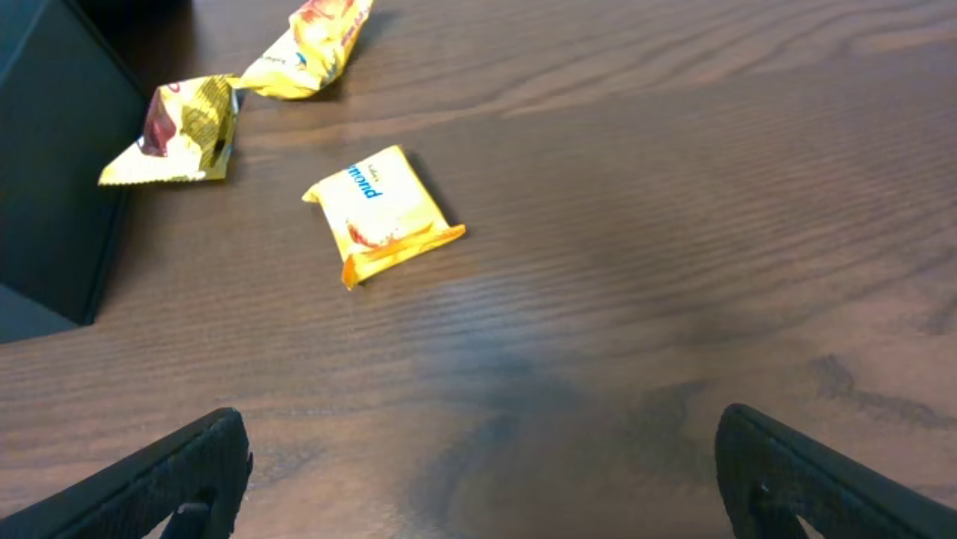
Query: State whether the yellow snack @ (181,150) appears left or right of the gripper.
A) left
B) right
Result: A)
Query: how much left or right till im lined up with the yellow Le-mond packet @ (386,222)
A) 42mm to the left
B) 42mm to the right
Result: A)
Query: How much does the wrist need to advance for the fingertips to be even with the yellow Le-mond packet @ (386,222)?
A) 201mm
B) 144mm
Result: B)
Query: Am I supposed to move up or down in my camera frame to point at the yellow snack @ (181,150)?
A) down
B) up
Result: B)
